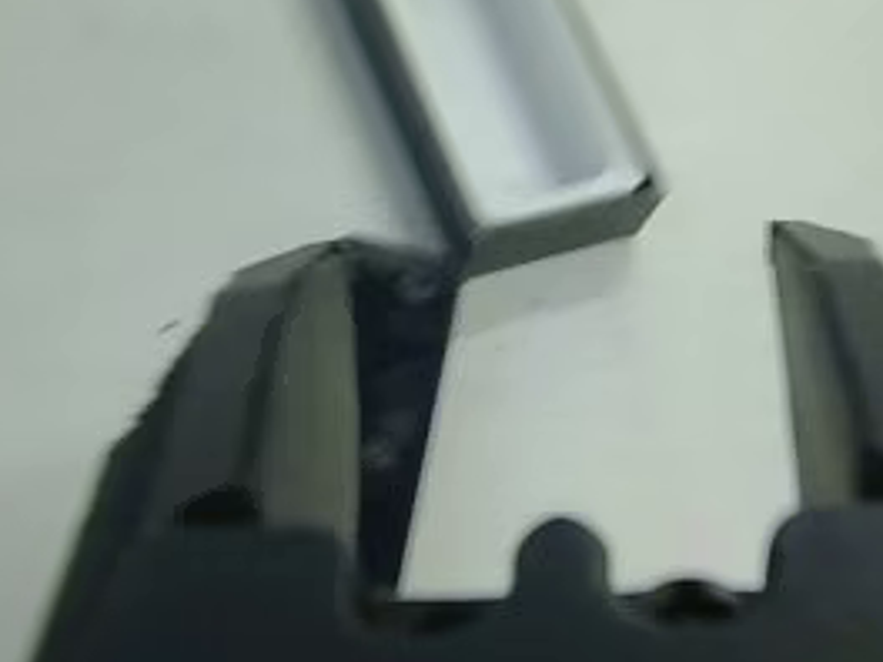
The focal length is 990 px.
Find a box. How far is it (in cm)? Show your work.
Location: (483, 68)
Edge pixels: (387, 92), (579, 6)
Size in the image = √((579 - 387)² + (92 - 6)²) = 210 px
True size ≈ 5.1 cm
Distance from the camera = focal length × true size / size in the image = 990 × 5.1 / 210 = 24.0 cm
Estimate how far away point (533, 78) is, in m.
0.239
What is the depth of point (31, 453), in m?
0.183
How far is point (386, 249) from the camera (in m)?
0.217
